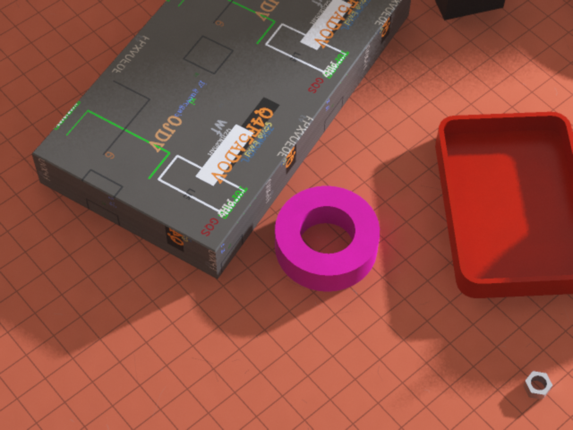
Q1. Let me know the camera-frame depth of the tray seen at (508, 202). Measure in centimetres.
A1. 71.2cm

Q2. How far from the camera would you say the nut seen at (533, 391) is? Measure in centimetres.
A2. 64.4cm

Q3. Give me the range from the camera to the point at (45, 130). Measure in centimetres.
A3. 74.0cm

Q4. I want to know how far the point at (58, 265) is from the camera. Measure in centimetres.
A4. 68.9cm

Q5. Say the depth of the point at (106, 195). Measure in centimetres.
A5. 67.9cm

